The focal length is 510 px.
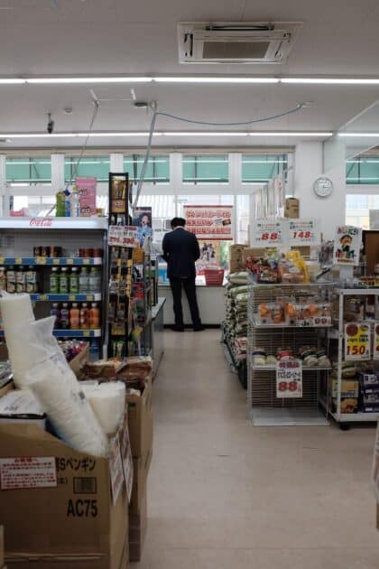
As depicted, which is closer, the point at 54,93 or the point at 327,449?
the point at 327,449

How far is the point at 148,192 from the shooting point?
32.6 ft

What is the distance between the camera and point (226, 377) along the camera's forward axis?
5664 millimetres

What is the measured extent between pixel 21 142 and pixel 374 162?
683cm

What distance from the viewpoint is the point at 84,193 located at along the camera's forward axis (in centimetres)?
473

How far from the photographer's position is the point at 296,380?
3965 millimetres

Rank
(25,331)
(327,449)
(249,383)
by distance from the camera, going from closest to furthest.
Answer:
1. (25,331)
2. (327,449)
3. (249,383)

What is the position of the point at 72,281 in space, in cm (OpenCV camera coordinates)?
(-101, -3, 436)

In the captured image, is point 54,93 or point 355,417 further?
point 54,93

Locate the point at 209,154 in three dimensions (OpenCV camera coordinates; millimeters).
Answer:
(399, -2548, 9961)

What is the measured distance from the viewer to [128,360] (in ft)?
7.87

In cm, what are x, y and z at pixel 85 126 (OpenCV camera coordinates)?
(-173, -261, 838)

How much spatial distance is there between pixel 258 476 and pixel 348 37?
4.26 metres

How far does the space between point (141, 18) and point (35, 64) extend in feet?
5.49

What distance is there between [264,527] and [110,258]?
248cm

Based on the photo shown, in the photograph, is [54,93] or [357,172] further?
[357,172]

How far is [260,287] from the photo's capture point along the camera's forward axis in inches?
161

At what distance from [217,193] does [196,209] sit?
20.8 inches

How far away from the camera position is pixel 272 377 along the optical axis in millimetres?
4359

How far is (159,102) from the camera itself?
7.08 meters

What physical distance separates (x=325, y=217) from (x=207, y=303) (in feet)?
8.81

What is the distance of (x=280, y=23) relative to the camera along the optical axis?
4613 millimetres

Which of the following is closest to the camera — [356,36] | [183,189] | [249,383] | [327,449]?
[327,449]
